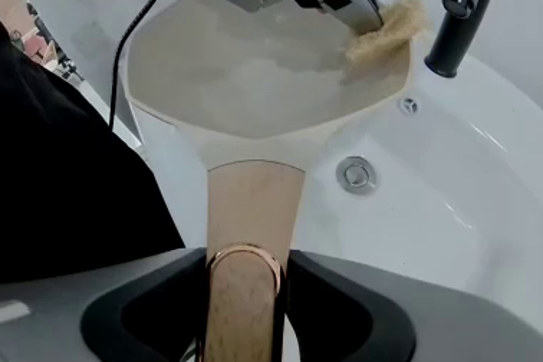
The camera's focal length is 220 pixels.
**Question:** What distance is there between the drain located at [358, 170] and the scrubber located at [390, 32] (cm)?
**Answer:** roughly 17.2 cm

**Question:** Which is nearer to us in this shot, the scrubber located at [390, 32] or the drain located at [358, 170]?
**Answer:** the scrubber

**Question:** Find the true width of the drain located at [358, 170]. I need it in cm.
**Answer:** roughly 5.5 cm

